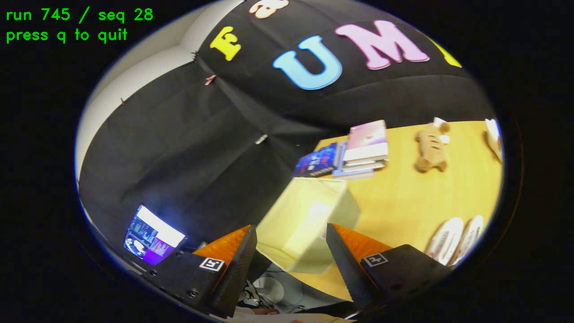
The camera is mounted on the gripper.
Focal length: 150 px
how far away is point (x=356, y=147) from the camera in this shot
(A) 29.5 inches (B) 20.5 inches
(B) 20.5 inches
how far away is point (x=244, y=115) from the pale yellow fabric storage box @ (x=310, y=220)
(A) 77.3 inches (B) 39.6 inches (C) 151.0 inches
(B) 39.6 inches
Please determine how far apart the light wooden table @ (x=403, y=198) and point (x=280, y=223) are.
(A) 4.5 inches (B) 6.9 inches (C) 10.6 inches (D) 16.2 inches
(D) 16.2 inches
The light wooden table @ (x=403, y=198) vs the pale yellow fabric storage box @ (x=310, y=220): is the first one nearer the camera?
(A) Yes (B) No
(A) Yes
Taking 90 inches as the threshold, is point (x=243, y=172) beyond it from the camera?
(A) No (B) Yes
(A) No
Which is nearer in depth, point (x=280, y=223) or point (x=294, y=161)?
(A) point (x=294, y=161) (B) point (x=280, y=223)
(B) point (x=280, y=223)
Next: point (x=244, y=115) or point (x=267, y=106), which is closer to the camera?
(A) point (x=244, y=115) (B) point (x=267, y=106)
(B) point (x=267, y=106)
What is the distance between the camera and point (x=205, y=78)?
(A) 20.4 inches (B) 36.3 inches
(B) 36.3 inches
